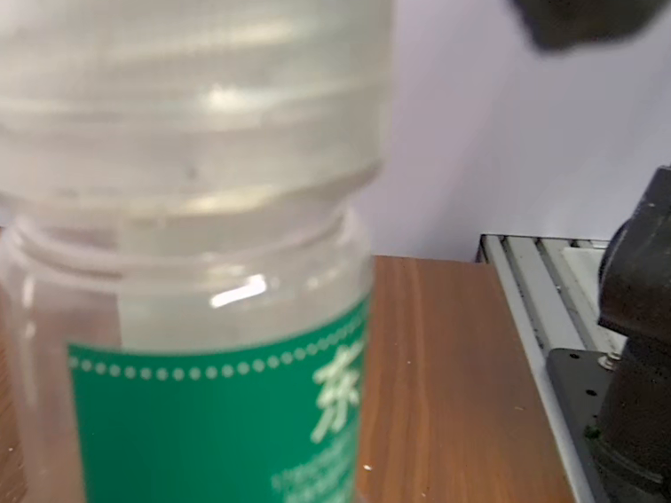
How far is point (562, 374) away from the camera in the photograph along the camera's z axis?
441mm

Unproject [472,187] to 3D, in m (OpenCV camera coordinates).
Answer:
(0.117, -0.052, 0.638)

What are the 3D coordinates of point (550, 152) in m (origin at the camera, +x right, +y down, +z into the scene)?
(0.176, -0.078, 0.627)

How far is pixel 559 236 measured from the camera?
0.66 m

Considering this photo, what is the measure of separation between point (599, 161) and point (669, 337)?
0.33m

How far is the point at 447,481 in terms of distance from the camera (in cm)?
35.4

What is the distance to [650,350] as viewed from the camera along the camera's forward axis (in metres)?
0.34

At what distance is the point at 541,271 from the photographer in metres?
0.60

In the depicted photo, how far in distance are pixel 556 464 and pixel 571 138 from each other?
0.32 meters

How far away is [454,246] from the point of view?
2.169 feet

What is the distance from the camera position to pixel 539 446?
0.39 m

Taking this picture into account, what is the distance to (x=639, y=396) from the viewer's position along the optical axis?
1.163 ft

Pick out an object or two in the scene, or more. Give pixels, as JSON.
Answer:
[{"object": "labelled bottle", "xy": [203, 467]}]
